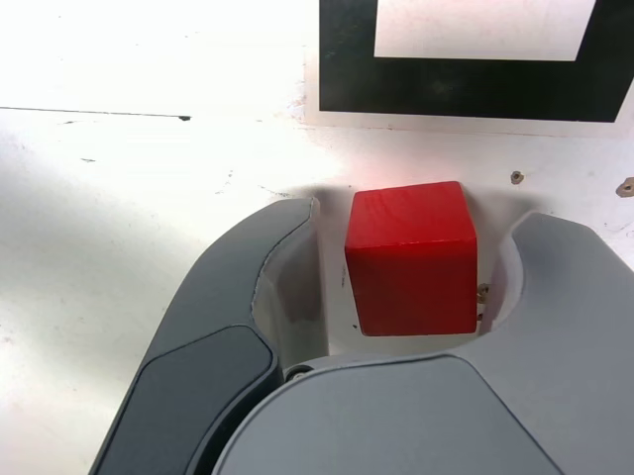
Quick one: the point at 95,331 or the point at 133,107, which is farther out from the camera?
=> Of the point at 133,107 and the point at 95,331, the one with the larger depth is the point at 95,331.
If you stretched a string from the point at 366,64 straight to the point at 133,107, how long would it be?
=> The 3D distance between the point at 366,64 and the point at 133,107 comes to 90 millimetres.
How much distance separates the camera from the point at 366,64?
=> The depth of the point at 366,64 is 127 millimetres.
